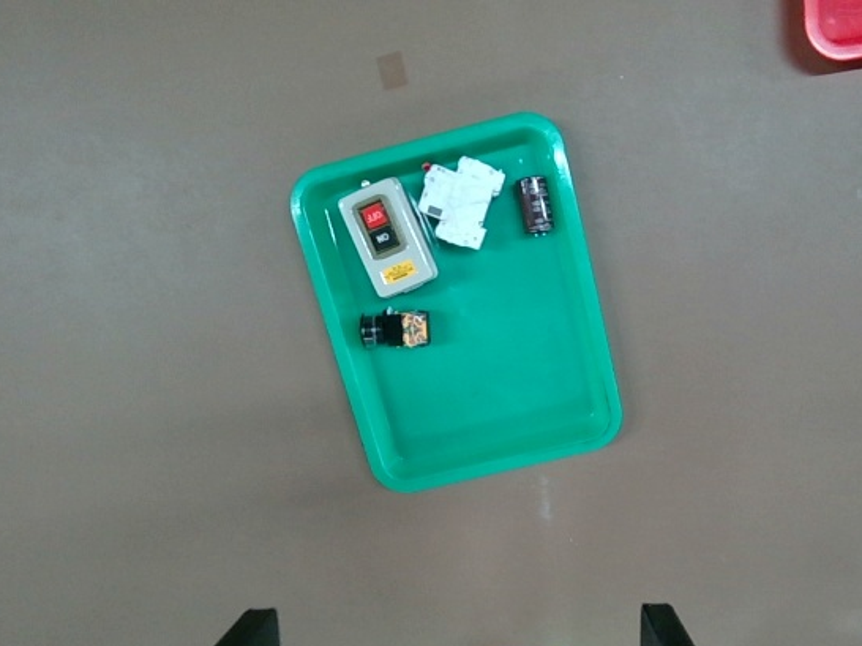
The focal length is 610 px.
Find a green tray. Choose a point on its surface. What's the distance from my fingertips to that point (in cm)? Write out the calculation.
Where the fingertips would meet: pixel (463, 617), depth ≈ 16.4 cm
Green tray: pixel (509, 387), depth ≈ 63.7 cm
Ahead = object depth - fingertip depth = 63.7 - 16.4 = 47.3 cm
Right of the fingertips ≈ 1.7 cm
Down from the fingertips ≈ -6.0 cm
Straight-line distance = √(ahead² + right² + down²) = √(47.3² + 1.7² + (-6.0)²) = 47.7 cm
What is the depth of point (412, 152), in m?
0.570
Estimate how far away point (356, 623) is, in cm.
70.3
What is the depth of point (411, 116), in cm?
58.0
